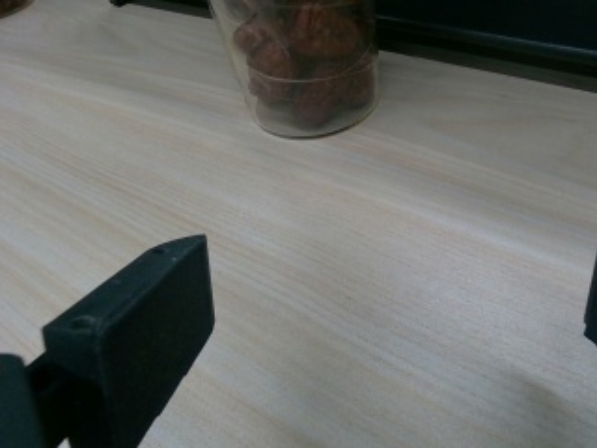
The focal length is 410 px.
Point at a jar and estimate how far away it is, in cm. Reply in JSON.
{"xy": [299, 42], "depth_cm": 15.7}
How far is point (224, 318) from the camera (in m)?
0.13
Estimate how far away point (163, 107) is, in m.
0.22
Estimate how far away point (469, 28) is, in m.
0.20
